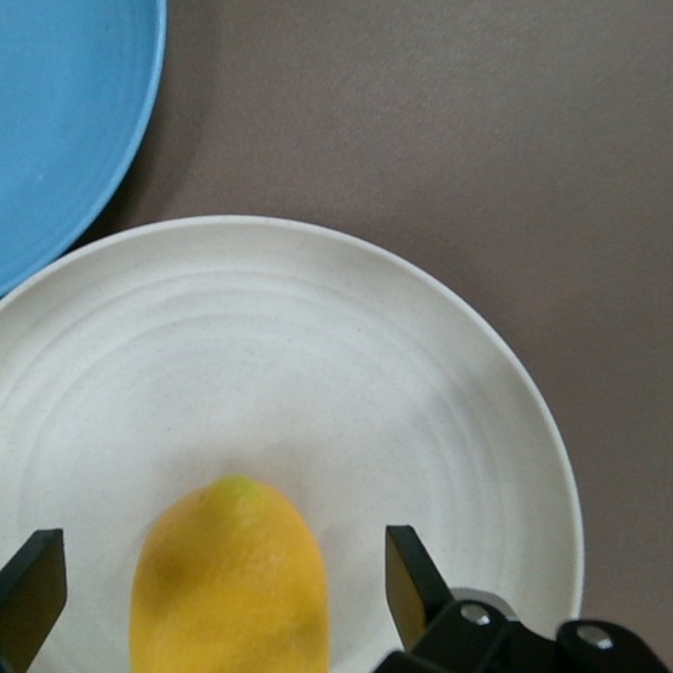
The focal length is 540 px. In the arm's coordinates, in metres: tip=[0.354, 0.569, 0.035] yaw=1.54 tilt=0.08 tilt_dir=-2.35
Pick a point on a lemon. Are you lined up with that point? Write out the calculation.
Lemon: at (232, 576)
Going straight down, the gripper lands at: (225, 536)
Gap right in the picture: about 0.003 m
Gap up in the picture: about -0.004 m
Picture right, in the arm's axes = (cos(yaw), sin(yaw)) = (cos(1.54), sin(1.54)) = (0.031, 1.000)
Picture up, in the arm's axes = (-sin(yaw), cos(yaw)) = (-1.000, 0.031)
Move = gap right * picture right + gap up * picture up = 0.003 * (0.031, 1.000) + (-0.004) * (-1.000, 0.031) = (0.004, 0.003) m
Goal = tip + move = (0.354, 0.569) + (0.004, 0.003) = (0.358, 0.572) m
Length of the move = sqrt(0.004^2 + 0.003^2) = 0.005 m
Lined up (within 0.02 m)? 0.005 < 0.02, so yes
